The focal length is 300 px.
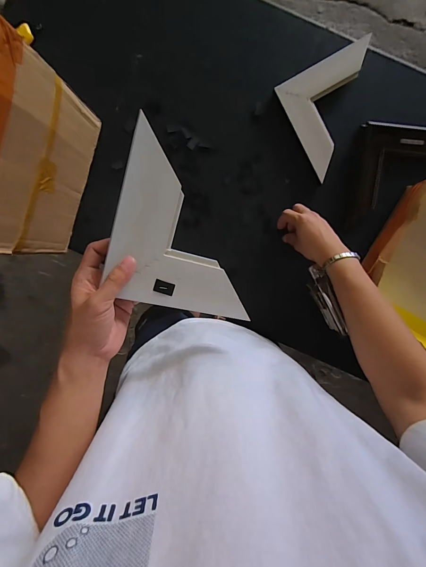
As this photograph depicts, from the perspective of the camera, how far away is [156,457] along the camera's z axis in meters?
0.275

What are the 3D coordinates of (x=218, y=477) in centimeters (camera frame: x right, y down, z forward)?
(0.5, 15.1, 23.5)

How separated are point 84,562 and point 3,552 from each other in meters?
0.107

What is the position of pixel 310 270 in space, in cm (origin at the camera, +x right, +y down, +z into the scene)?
(17.7, -2.4, 54.8)

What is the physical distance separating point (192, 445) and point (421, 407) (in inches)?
10.24

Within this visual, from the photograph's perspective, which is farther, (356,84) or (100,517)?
(356,84)

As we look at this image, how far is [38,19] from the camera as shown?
0.601 meters

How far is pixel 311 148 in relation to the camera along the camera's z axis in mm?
578

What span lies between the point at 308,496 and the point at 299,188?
1.709 ft

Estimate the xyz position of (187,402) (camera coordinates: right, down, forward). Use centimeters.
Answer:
(-2.9, 13.2, 33.6)

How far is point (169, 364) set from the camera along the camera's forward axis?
0.430m

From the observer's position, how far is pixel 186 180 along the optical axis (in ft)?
2.047

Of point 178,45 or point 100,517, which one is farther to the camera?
point 178,45

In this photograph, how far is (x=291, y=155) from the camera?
593 millimetres

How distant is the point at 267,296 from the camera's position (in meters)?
0.644

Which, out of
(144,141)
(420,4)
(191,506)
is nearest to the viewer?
(191,506)

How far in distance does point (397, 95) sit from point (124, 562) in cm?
79.5

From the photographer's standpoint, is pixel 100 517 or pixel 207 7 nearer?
pixel 100 517

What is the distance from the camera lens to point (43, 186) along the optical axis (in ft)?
1.612

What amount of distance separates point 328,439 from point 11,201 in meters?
0.509

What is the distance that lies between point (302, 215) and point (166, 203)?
0.286 meters

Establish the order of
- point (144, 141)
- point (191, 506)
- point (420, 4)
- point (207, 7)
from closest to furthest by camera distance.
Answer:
point (191, 506) → point (144, 141) → point (207, 7) → point (420, 4)

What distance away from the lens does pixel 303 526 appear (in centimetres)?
20.6
